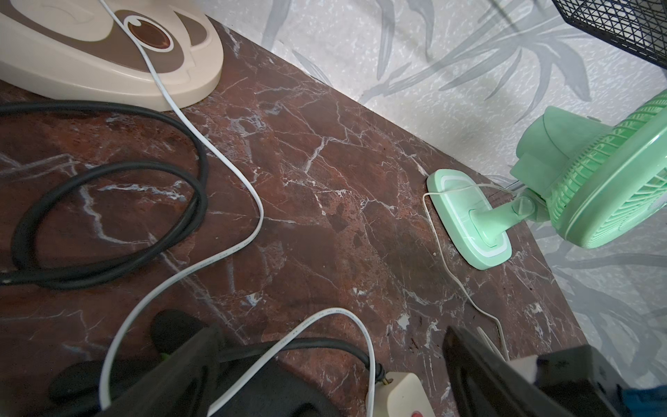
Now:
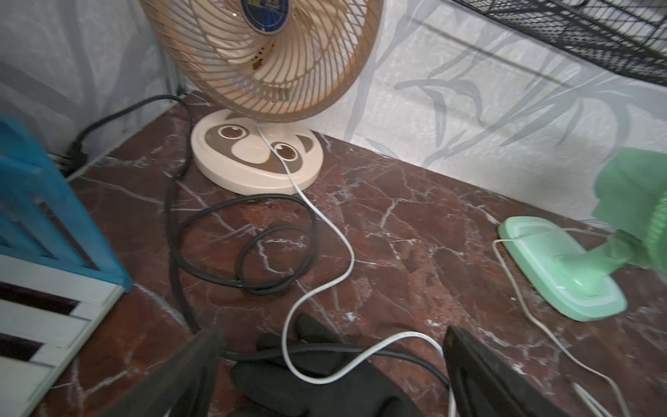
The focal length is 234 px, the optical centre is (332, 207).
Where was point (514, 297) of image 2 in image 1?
[435, 252]
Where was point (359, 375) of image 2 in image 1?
[257, 389]
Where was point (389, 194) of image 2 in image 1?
[318, 130]
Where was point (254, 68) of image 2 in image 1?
out of view
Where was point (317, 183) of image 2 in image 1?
[212, 99]
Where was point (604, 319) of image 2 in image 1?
[496, 266]
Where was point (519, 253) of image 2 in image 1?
[444, 206]
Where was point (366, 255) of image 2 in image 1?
[282, 210]
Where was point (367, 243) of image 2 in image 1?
[284, 194]
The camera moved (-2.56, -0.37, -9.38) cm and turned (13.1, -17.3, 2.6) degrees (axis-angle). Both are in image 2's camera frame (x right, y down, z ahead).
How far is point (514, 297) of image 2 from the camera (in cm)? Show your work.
Same point in image 1: (435, 252)
Lens distortion: small
Without the rotation = (435, 252) rotated by (-13.1, 17.3, -2.6) degrees = (555, 321)
Disparity in x = 555 - 514 = 41 px
Pixels from centre = 555 - 332 = 223 px
Depth = (focal length × move right - pixels from centre × move ahead) / disparity = (234 × (-2.56) - 223 × (-9.38)) / 41 = (-599.04 - (-2091.74)) / 41 = 1492.7 / 41 = 36.4 cm
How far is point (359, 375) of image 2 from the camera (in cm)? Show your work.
Same point in image 1: (257, 389)
Lens distortion: small, but non-square pixels can throw off triangulation
Depth by eye ≈ 23.0 cm
